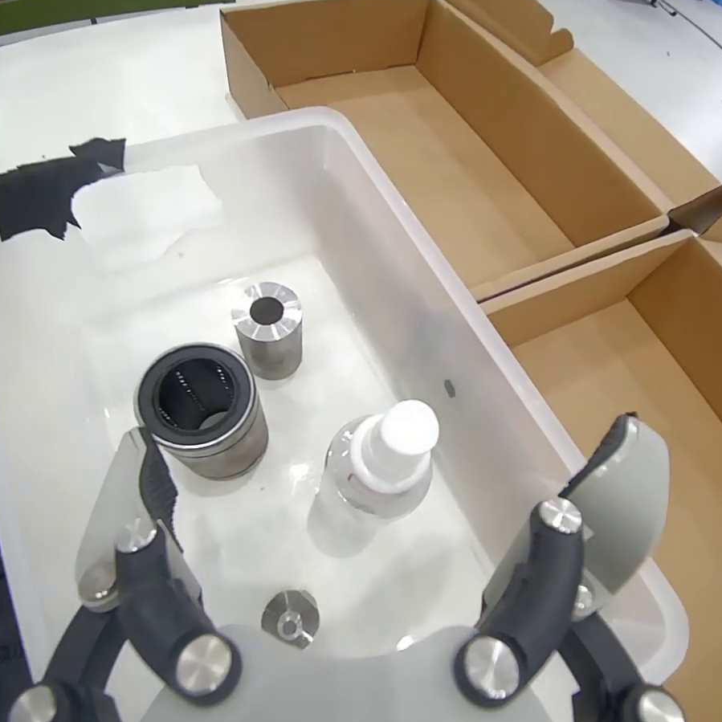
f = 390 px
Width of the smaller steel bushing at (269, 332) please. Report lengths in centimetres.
3.4 cm.
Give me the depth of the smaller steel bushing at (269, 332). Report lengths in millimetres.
205 mm.
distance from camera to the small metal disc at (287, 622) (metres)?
0.158 m.
